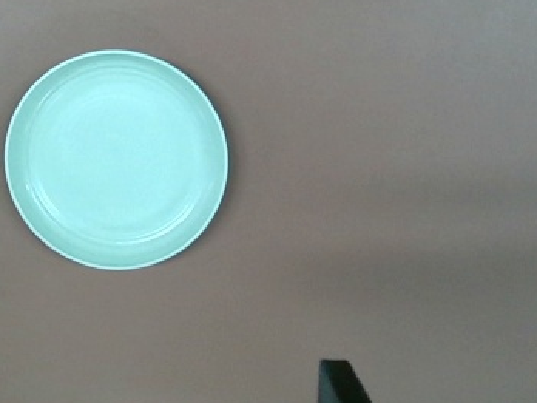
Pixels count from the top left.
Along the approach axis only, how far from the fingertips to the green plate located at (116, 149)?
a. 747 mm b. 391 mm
b
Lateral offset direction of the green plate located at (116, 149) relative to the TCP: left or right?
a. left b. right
a
